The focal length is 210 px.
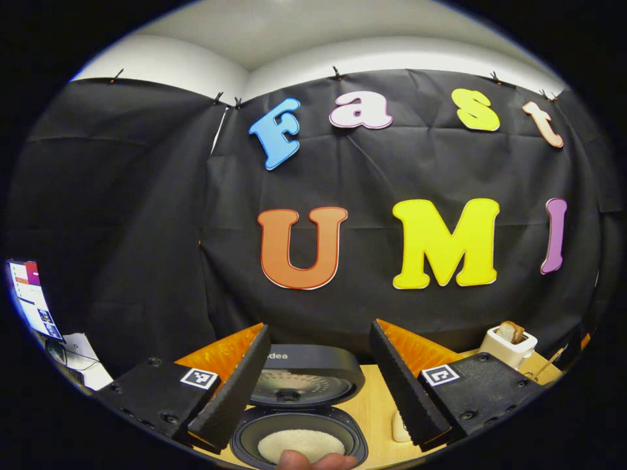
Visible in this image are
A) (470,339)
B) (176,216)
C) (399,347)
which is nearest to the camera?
(399,347)

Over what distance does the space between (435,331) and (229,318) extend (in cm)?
77.6

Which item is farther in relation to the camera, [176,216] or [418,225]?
[176,216]

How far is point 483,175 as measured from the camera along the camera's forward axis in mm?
439

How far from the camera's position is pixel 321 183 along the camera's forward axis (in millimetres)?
681

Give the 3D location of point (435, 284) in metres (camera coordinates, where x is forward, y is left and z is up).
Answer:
(0.509, -0.351, -0.164)

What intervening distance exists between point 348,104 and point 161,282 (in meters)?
1.039

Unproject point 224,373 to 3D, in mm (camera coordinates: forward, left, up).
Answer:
(72, 44, -75)

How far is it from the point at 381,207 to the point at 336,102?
53.2 centimetres

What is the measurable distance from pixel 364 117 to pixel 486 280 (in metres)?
0.728

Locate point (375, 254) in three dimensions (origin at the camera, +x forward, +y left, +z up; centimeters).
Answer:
(58.5, -18.2, -6.4)

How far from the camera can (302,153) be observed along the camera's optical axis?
0.710 metres

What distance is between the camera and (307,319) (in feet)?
2.043

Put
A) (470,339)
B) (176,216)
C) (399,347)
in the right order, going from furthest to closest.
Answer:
(176,216) > (470,339) > (399,347)

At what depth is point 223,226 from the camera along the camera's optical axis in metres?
0.758

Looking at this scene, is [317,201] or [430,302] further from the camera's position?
[317,201]

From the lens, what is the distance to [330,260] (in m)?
0.632

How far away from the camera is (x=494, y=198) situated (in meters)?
0.425

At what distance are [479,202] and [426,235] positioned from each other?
8.15 inches

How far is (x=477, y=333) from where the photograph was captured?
442 mm

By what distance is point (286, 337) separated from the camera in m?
0.654

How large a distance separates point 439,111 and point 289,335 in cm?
103.3

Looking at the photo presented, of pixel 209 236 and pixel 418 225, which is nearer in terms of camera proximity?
pixel 418 225
